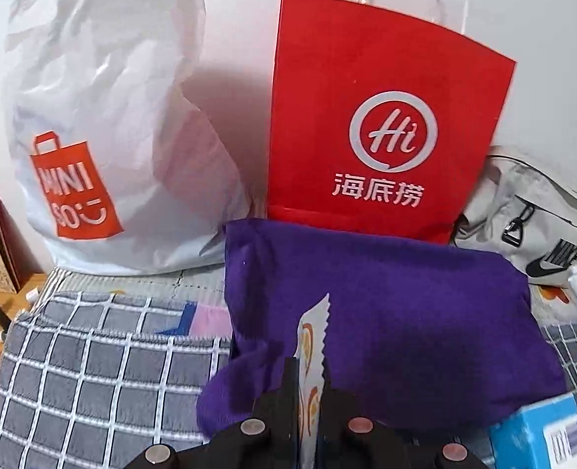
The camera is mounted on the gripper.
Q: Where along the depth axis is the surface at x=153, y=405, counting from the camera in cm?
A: 19.9 centimeters
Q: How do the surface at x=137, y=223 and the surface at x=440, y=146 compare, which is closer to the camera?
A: the surface at x=137, y=223
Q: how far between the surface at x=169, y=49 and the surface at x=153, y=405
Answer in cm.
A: 26.4 centimeters
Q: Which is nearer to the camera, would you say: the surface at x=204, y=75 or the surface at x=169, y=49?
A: the surface at x=169, y=49
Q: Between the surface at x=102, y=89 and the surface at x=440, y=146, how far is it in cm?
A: 29.3 centimeters
